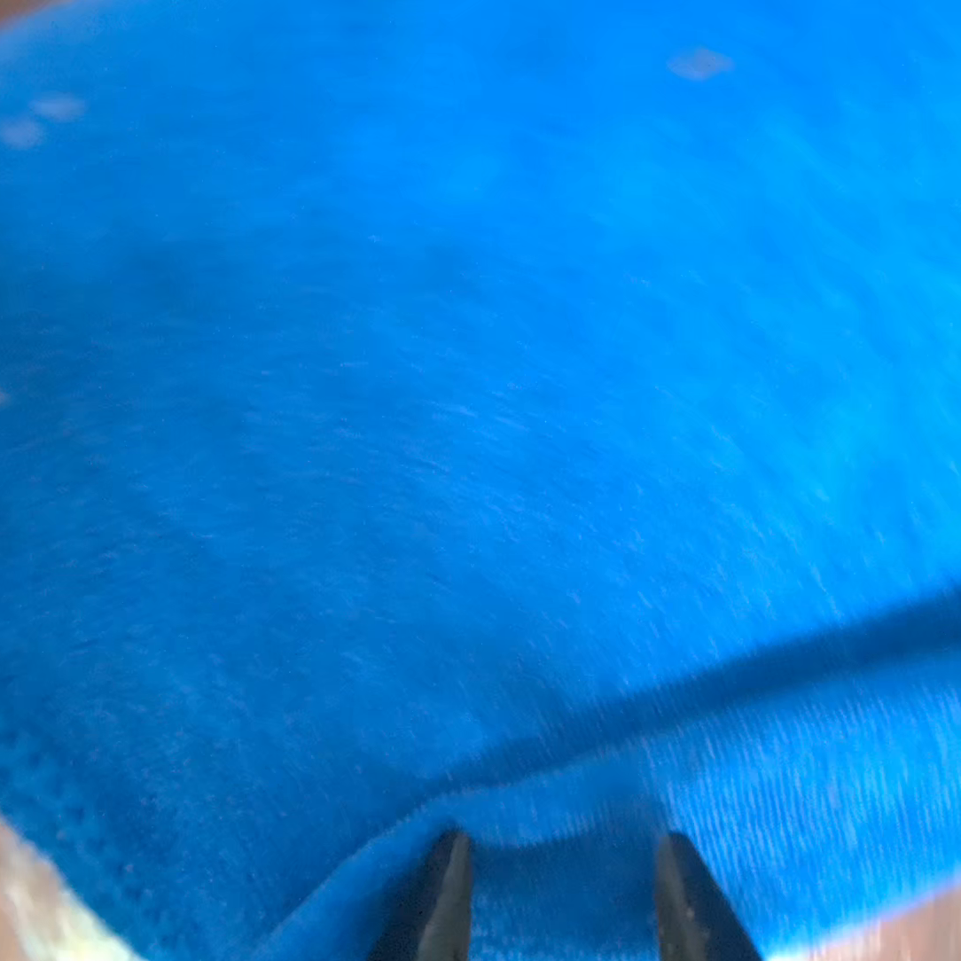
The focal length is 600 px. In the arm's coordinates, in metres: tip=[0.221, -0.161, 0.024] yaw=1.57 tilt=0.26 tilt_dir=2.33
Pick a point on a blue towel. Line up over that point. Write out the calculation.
Blue towel: pixel (569, 426)
Going straight down, the gripper lands at: (551, 843)
Offset right in the picture ≈ 0.006 m
Offset up in the picture ≈ 0.063 m
Picture right, in the arm's axes = (cos(yaw), sin(yaw)) = (cos(1.57), sin(1.57)) = (0.001, 1.000)
Picture up, in the arm's axes = (-sin(yaw), cos(yaw)) = (-1.000, 0.001)
Move = offset right * picture right + offset up * picture up = 0.006 * (0.001, 1.000) + 0.063 * (-1.000, 0.001) = (-0.063, 0.006) m
New position = tip + move = (0.221, -0.161) + (-0.063, 0.006) = (0.158, -0.155) m
Distance to move = sqrt((-0.063)^2 + 0.006^2) = 0.063 m
Lined up to begin with (within 0.02 m)? 0.063 >= 0.02, so no
